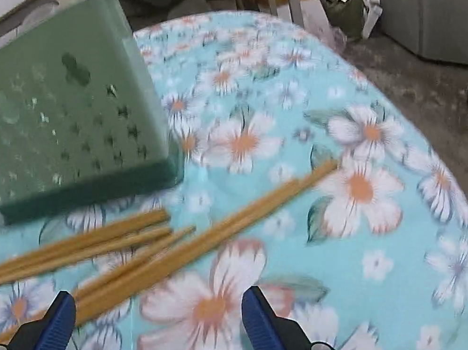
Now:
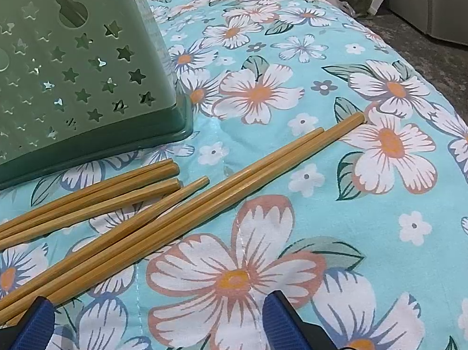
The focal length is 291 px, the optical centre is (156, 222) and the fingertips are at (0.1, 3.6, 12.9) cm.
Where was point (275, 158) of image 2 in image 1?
[253, 207]
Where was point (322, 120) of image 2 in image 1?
[298, 168]
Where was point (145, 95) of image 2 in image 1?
[141, 148]
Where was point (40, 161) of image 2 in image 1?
[46, 202]
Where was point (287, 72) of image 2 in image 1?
[270, 121]
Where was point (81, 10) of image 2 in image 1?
[85, 72]
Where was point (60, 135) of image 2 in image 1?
[65, 180]
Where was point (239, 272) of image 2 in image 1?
[215, 302]
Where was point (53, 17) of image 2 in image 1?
[60, 77]
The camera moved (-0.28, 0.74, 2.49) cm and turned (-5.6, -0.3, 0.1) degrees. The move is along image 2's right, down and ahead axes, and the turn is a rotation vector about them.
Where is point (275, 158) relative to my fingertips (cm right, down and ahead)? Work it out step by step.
Same point in image 1: (253, 207)
Lens distortion: too large to triangulate
Estimated depth ≈ 13.7 cm
Right of the camera ≈ 6.1 cm
Down from the camera ≈ -3.2 cm
From the fingertips = (right, down, depth) - fingertips = (6.1, -3.2, 13.7) - (0.1, 3.6, 12.9) = (6.0, -6.8, 0.8) cm
Would closing now pinch that exact spot? no
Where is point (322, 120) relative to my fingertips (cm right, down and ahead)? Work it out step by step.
Same point in image 1: (298, 168)
Lens distortion: too large to triangulate
Estimated depth ≈ 14.3 cm
Right of the camera ≈ 9.7 cm
Down from the camera ≈ -6.0 cm
From the fingertips = (right, down, depth) - fingertips = (9.7, -6.0, 14.3) - (0.1, 3.6, 12.9) = (9.6, -9.6, 1.4) cm
Would closing now pinch that exact spot? no
